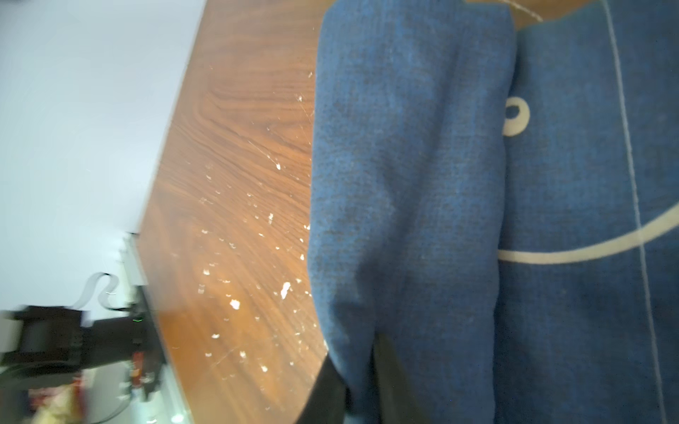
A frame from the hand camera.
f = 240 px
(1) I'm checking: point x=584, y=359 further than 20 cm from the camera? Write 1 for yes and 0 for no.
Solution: 0
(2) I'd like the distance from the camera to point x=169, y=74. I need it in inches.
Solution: 20.8 in
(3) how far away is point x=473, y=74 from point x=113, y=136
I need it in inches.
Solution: 27.2 in
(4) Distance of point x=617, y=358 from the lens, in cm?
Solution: 8.9 cm
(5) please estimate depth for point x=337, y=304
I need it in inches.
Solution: 2.9 in
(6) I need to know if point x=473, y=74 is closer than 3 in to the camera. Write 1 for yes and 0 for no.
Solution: 0
